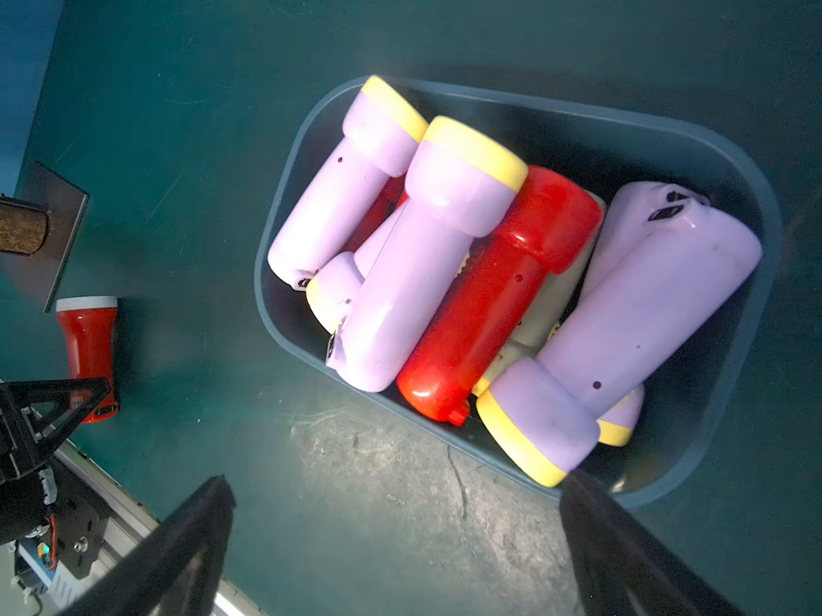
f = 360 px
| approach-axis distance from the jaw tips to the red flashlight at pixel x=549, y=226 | 3.7in |
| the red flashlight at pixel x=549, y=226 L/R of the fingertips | right |
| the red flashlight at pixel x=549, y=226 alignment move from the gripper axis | right by 2.7in and up by 1.8in |
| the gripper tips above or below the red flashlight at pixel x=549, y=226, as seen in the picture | below |
